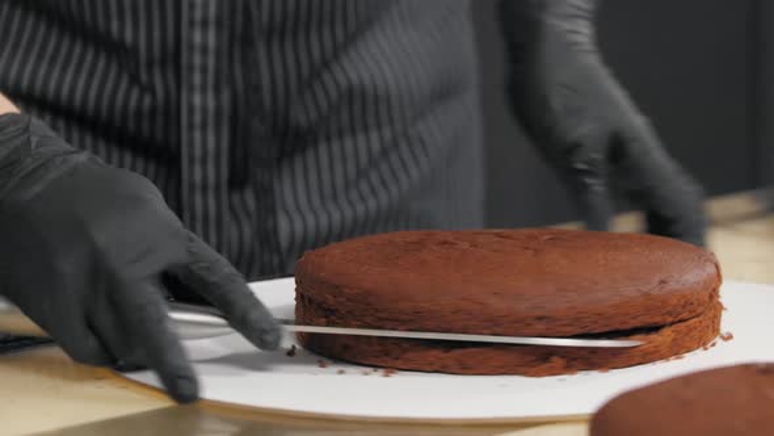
**Question:** Can you estimate how far the point at x=20, y=311 is from the chocolate sponge cake at x=508, y=300? I need it in cm.
**Answer:** Roughly 27.2 cm in a straight line.

**Question:** Please compute the straight-line distance between the point at x=348, y=276 and the point at x=505, y=317. I need it in cm.
**Answer:** 10.2 cm or so.

**Question:** depth from camera for the point at x=209, y=313
I need it in cm.
**Answer:** Looks like 90.6 cm.

**Question:** is the camera less than 160 cm away from the chocolate sponge cake at x=508, y=300
**Answer:** yes

**Question:** Distance of the point at x=505, y=317 from the lens? I need it in cm.
**Answer:** Somewhere near 88.5 cm.

